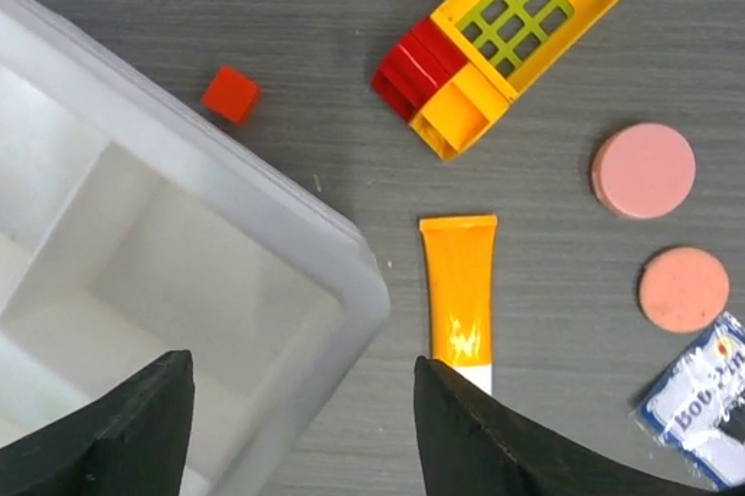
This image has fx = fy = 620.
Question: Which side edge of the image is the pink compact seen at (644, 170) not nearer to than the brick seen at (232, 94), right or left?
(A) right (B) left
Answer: B

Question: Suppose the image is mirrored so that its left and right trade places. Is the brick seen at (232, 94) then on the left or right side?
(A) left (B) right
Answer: B

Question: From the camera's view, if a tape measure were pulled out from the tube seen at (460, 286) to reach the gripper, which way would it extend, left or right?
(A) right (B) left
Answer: B

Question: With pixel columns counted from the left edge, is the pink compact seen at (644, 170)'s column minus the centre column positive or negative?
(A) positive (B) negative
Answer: A

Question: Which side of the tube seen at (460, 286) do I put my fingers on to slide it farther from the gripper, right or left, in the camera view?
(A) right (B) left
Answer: B

